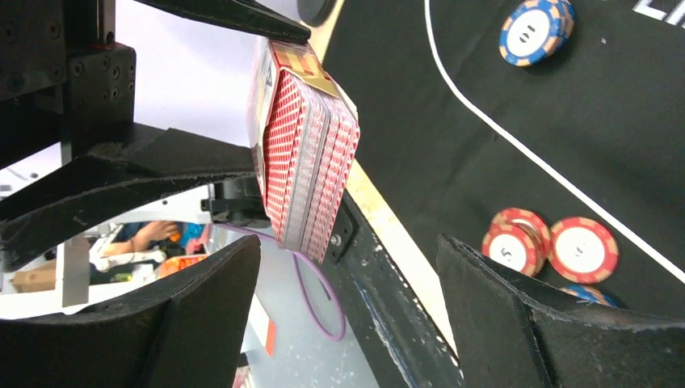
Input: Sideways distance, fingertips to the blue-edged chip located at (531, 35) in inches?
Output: 4.7 right
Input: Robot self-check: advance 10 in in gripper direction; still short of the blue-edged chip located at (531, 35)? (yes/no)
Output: no
